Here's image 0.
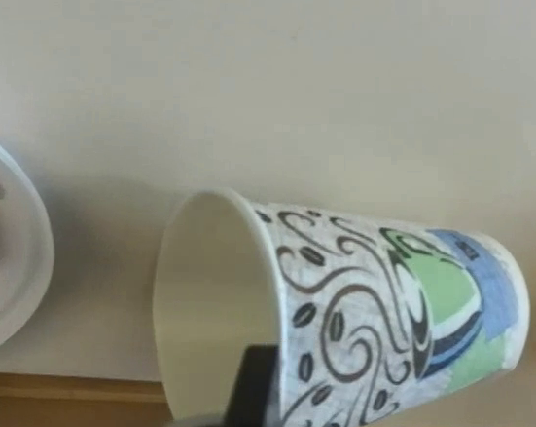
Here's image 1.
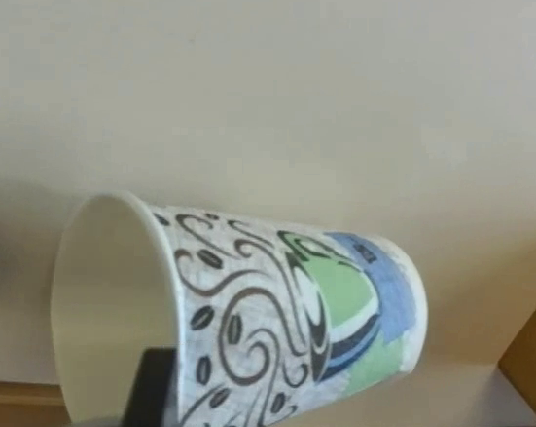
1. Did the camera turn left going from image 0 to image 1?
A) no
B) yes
A) no
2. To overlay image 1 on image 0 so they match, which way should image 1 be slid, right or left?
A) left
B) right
B) right
